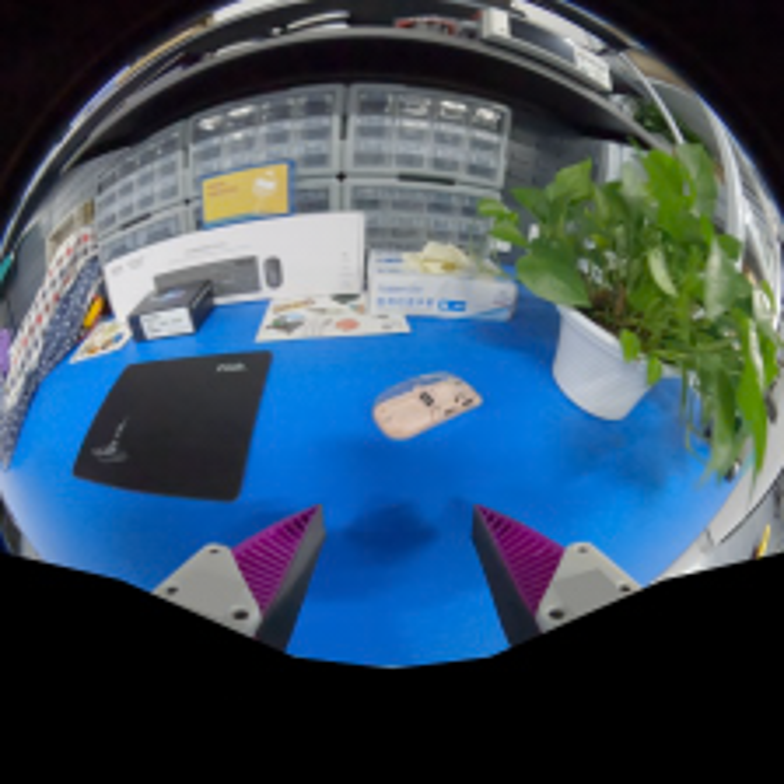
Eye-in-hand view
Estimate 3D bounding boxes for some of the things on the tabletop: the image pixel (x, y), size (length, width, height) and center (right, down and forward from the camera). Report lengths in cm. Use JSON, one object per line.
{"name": "beige computer mouse", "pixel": [421, 404], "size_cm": [10.1, 6.6, 1.7], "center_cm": [3.1, 1.1, 29.9]}

